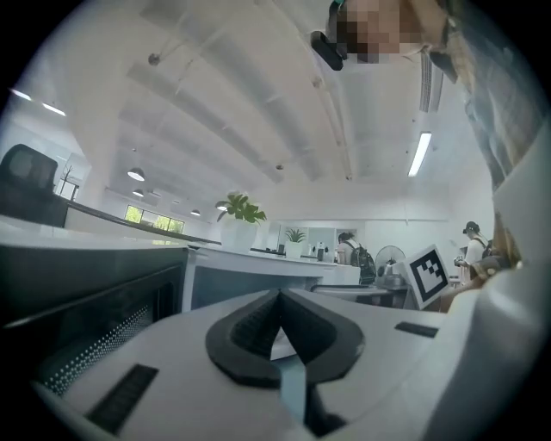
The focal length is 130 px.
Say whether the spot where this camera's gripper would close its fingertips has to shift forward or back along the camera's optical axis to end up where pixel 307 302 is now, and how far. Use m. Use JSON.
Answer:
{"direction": "back", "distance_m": 0.031}

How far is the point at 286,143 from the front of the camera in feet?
8.96

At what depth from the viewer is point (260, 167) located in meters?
3.85

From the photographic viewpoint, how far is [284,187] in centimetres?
456.9

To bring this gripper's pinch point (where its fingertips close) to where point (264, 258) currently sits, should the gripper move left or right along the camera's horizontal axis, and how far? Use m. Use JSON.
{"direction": "left", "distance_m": 0.031}

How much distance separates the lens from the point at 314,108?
6.139ft

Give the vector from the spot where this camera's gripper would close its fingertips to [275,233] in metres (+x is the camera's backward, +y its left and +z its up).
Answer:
(-4.694, 0.105, -0.398)

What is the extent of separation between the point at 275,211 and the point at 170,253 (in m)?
4.50

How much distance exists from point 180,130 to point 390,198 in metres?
5.79

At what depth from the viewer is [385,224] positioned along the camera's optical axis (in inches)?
108.41

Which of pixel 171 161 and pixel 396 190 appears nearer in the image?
pixel 396 190

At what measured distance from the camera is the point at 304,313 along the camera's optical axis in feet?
0.24

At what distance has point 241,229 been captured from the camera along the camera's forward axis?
0.27 metres

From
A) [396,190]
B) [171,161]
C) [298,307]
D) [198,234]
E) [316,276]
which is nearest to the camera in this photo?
[298,307]

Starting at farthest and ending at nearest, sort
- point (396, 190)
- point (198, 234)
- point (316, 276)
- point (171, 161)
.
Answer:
point (198, 234)
point (171, 161)
point (396, 190)
point (316, 276)

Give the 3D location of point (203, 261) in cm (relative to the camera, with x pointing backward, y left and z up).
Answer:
(-18.1, 11.5, -6.2)

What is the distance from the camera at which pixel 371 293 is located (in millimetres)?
126

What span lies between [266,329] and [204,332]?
52 millimetres

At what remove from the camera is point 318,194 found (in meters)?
3.89

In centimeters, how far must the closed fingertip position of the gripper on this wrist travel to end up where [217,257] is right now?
13.2

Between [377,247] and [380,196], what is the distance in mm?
1349

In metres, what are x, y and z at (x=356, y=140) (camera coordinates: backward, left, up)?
(-2.215, -1.669, 1.712)

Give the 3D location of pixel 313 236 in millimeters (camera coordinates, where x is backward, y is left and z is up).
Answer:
(-4662, -1335, -541)

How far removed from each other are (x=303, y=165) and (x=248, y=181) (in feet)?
7.41

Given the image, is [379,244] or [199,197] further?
[199,197]

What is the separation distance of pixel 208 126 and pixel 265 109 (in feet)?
4.96

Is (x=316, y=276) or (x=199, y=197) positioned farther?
(x=199, y=197)
